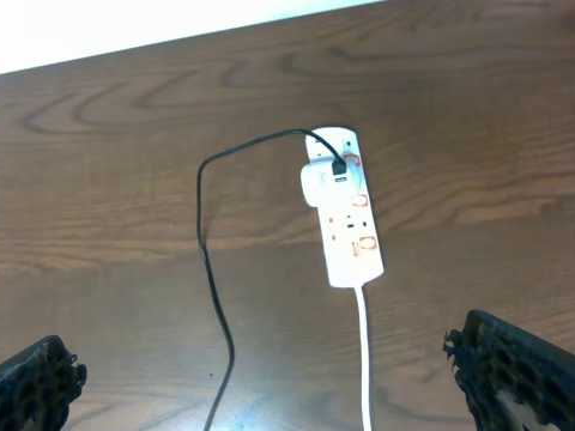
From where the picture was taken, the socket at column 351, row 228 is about 48.3 cm away.
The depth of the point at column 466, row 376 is 9.6 cm.
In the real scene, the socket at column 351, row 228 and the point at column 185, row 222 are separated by 22.3 cm, point to point.
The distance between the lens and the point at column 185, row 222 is 52.6 cm.
